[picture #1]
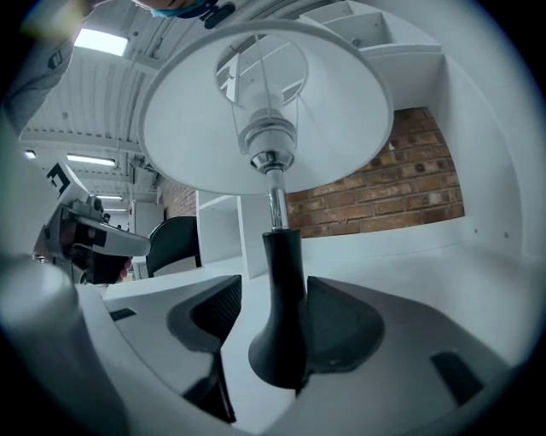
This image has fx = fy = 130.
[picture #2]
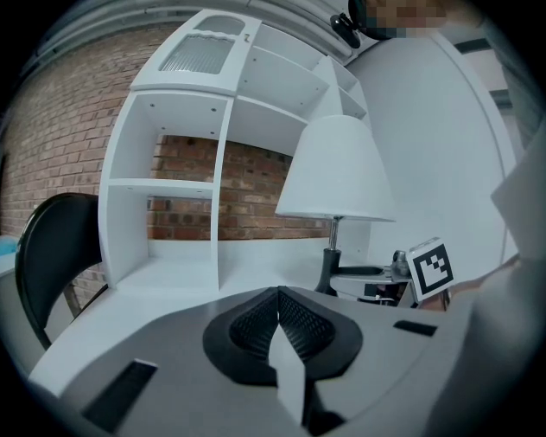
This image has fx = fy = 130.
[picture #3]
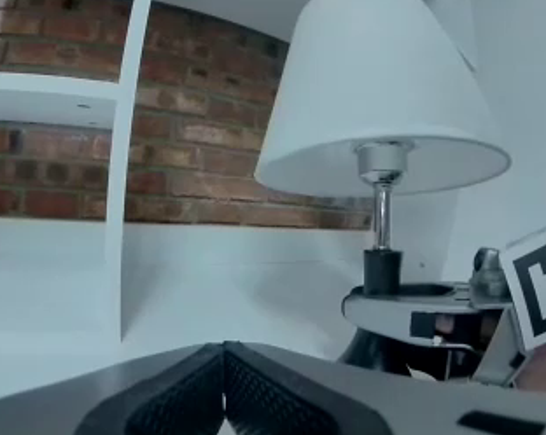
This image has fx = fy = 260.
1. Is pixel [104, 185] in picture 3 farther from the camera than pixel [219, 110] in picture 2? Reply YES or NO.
YES
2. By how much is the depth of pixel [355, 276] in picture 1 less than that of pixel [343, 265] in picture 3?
43.1 centimeters
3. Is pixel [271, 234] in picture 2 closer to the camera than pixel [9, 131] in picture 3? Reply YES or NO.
NO
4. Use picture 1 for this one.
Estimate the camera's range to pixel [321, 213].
51.6 centimeters
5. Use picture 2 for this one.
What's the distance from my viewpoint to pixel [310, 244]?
68.8 centimeters
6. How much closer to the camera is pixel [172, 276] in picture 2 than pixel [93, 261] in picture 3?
8.9 centimeters
